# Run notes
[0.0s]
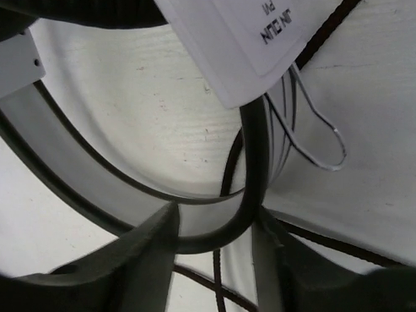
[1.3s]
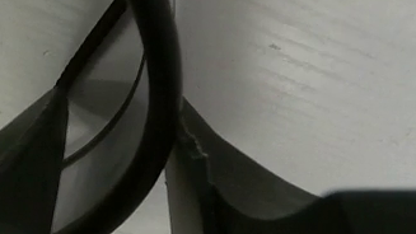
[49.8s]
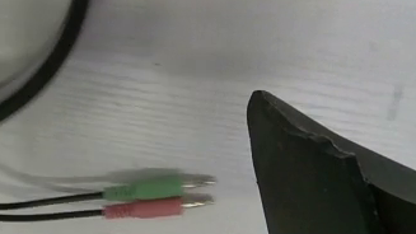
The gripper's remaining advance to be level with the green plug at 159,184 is 10 mm.
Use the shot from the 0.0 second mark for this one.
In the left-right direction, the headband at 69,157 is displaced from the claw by 80 mm left.
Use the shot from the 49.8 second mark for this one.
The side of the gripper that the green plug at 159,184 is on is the right.
